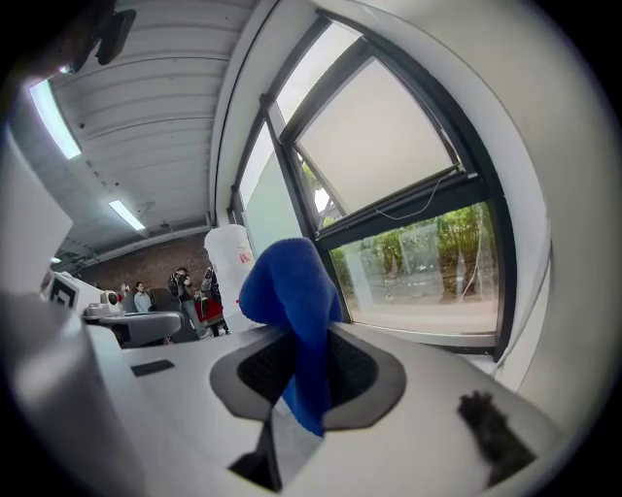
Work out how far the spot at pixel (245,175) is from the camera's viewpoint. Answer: That's 196.3 cm.
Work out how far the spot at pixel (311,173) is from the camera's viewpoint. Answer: That's 102.8 cm.
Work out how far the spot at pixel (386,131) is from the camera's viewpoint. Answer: That's 58.8 cm.
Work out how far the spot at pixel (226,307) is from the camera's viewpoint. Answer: That's 76.1 cm.
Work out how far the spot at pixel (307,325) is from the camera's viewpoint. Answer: That's 8.6 cm.
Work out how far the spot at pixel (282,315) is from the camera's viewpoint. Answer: That's 10.1 cm.
